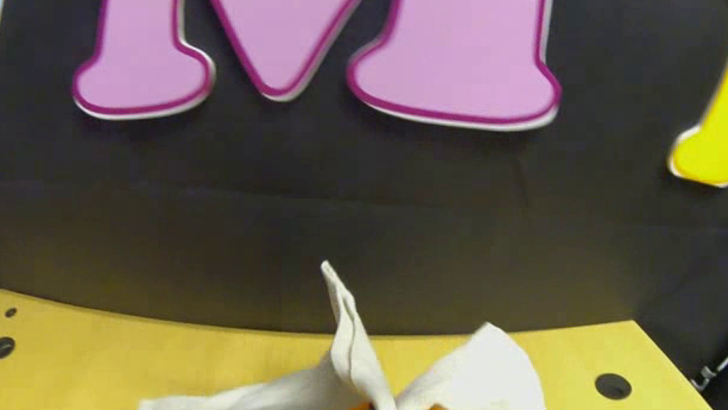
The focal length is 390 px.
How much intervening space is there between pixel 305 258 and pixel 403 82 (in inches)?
7.71

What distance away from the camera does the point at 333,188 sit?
29.0 cm

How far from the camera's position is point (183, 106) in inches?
9.38

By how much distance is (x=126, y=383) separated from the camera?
35.0cm

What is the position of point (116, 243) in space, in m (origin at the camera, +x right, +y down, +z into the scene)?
(-0.253, 0.038, 0.328)

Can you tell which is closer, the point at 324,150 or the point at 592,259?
the point at 324,150

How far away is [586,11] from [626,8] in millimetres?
39

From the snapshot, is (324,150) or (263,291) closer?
(324,150)

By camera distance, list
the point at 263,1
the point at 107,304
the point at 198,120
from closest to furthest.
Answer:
the point at 263,1 → the point at 198,120 → the point at 107,304

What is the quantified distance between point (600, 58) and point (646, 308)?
17.22 inches

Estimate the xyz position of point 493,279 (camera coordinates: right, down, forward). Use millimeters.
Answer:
(133, 86, 367)

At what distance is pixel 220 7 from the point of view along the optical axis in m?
0.20

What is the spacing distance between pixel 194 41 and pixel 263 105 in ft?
0.24

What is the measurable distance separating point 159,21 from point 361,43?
13.8cm

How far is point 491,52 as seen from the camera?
0.734ft

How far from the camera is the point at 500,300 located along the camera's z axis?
394 mm

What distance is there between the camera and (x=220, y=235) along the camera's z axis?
32.0 centimetres

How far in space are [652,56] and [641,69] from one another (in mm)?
18

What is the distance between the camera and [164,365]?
0.39m

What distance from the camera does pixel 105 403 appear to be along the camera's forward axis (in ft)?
1.02

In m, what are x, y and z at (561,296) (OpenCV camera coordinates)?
(0.234, 0.121, 0.397)

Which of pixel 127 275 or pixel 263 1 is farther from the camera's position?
pixel 127 275

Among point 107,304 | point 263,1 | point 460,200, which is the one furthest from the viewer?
point 107,304
